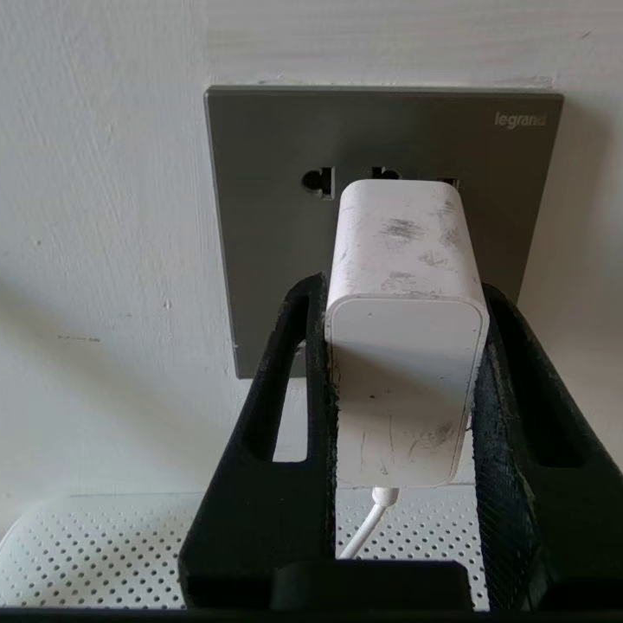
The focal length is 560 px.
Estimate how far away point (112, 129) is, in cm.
14.4
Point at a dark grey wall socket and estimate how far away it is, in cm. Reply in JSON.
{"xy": [277, 215], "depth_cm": 15.1}
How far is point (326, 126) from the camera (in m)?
0.140
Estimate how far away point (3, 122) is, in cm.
14.2
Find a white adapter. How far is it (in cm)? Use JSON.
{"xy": [403, 345], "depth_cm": 10.4}
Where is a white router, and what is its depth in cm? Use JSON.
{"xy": [95, 553], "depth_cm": 19.3}
